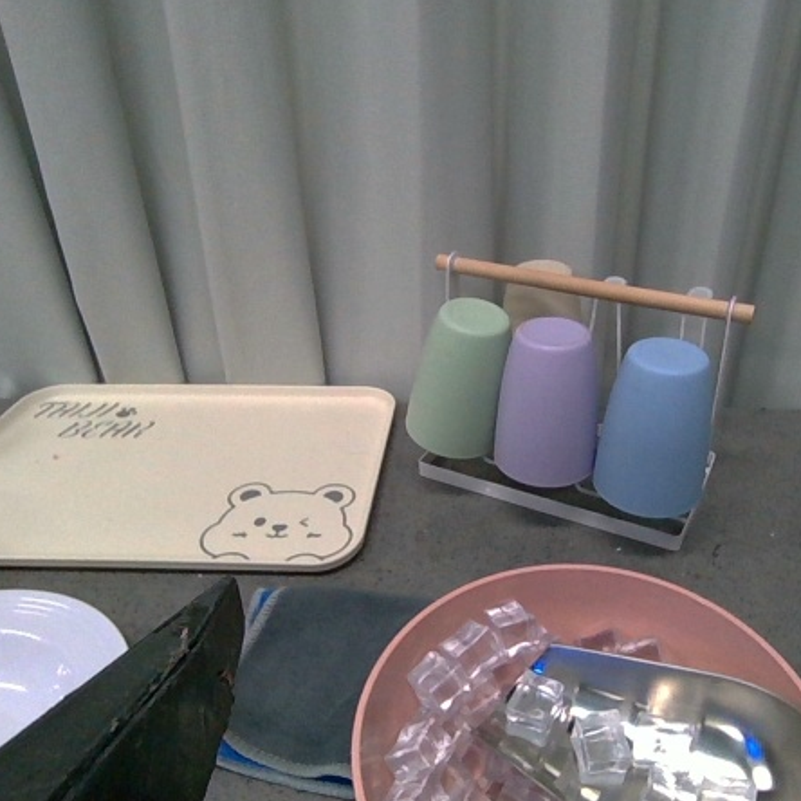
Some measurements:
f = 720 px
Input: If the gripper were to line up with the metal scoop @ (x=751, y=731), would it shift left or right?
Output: Right, that's it.
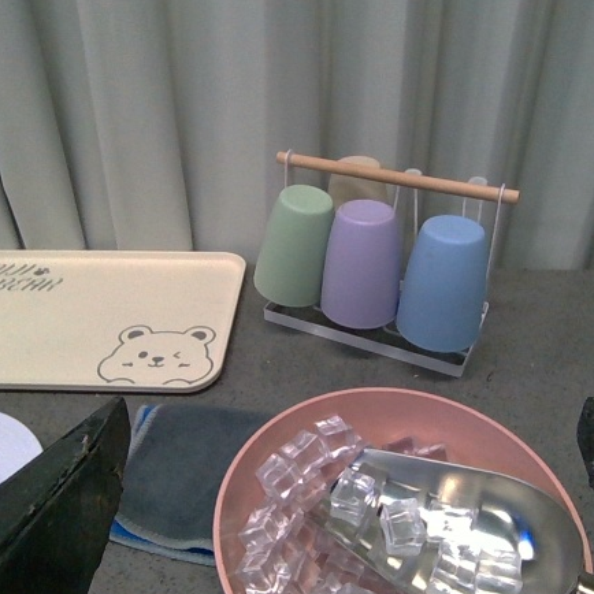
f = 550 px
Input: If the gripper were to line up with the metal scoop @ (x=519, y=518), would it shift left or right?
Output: Right, that's it.
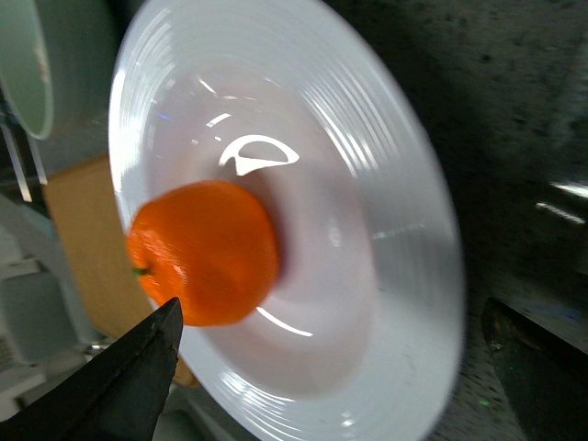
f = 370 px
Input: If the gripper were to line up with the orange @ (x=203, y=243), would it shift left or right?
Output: Left, that's it.
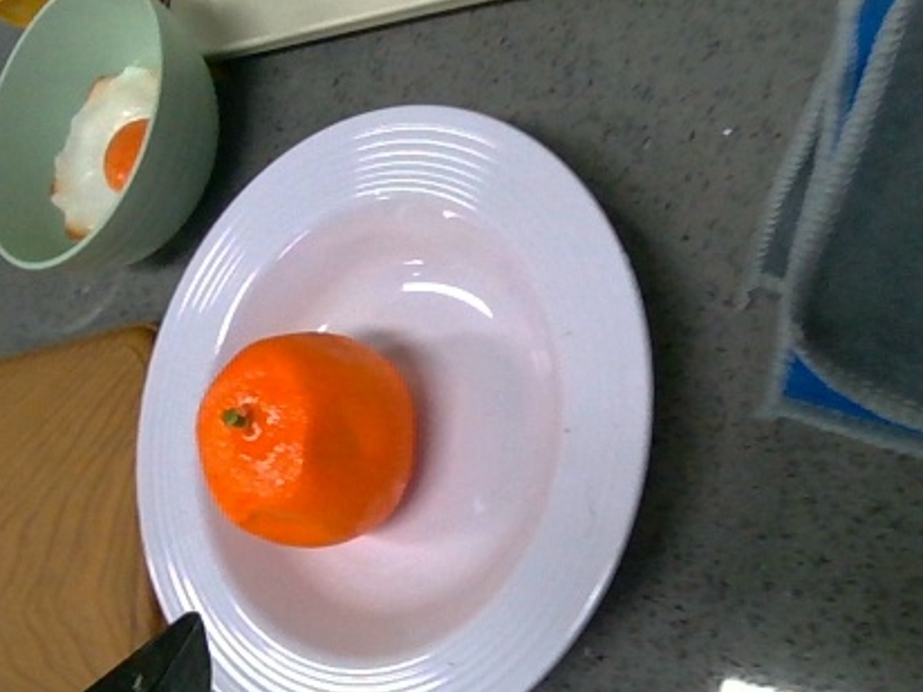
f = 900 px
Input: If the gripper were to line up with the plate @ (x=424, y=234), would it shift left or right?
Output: Left, that's it.
